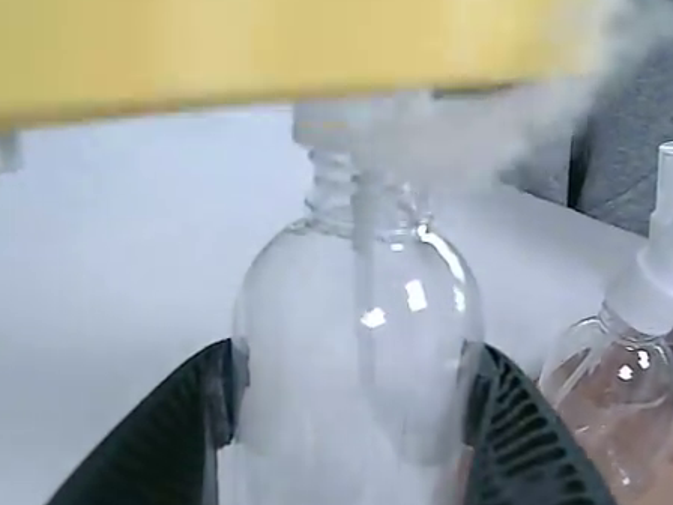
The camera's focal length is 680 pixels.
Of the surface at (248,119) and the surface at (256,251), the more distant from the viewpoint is the surface at (248,119).
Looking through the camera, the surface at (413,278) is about 0.112m away.
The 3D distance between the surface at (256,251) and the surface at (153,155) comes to 0.173m.
